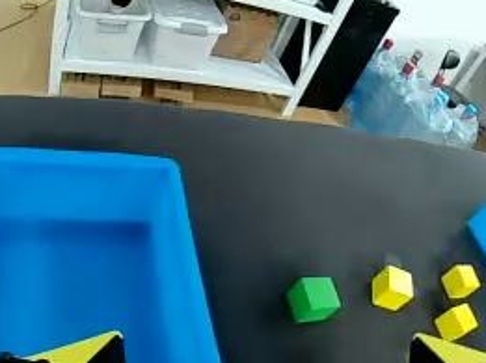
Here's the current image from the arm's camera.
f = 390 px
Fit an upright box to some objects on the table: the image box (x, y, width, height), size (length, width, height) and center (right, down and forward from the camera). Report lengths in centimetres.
green cube: [287, 277, 54, 47], [3.3, 3.0, 2.7], [5.8, 10.3, 31.8] cm

